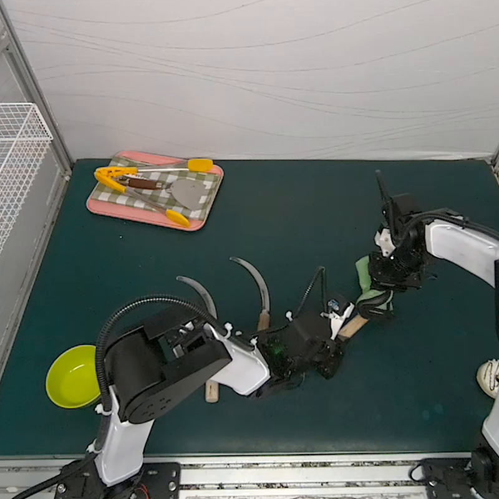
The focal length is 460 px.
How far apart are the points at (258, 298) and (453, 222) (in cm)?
45.0
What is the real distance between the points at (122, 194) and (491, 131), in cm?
97.8
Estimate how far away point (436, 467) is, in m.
0.76
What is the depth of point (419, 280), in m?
0.89
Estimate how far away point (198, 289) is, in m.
0.99
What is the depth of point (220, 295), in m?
0.97
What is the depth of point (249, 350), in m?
0.65
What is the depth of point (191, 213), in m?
1.11
